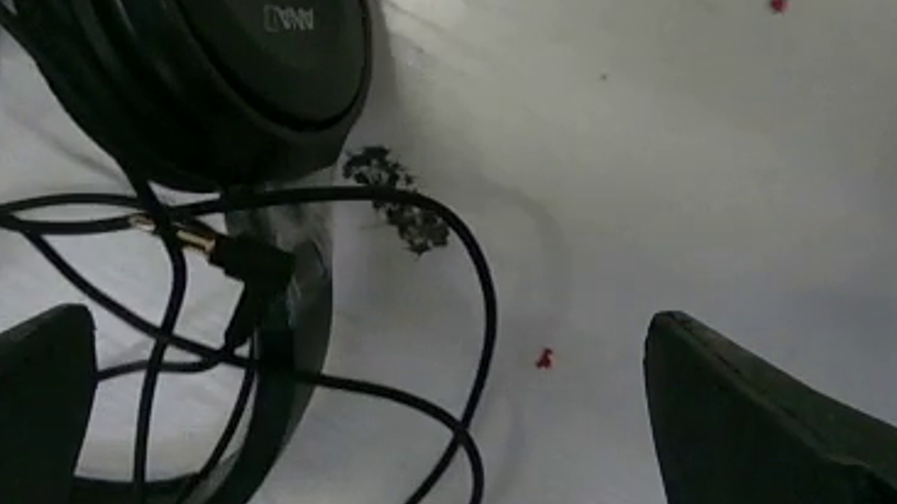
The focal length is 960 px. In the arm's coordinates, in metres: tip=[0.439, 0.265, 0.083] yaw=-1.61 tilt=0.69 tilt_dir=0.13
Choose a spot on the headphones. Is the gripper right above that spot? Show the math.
Headphones: pixel (194, 18)
Where the gripper would land: (420, 235)
Error right in the picture: about -0.030 m
Error up in the picture: about 0.047 m
Picture right, in the arm's axes = (cos(yaw), sin(yaw)) = (cos(-1.61), sin(-1.61)) = (-0.039, -0.999)
Picture up, in the arm's axes = (-sin(yaw), cos(yaw)) = (0.999, -0.039)
Move = error right * picture right + error up * picture up = -0.030 * (-0.039, -0.999) + 0.047 * (0.999, -0.039) = (0.048, 0.028) m
Target = tip + move = (0.439, 0.265) + (0.048, 0.028) = (0.487, 0.293) m
Distance to move = sqrt(0.048^2 + 0.028^2) = 0.056 m
Lined up (within 0.02 m)? 0.056 >= 0.02, so no
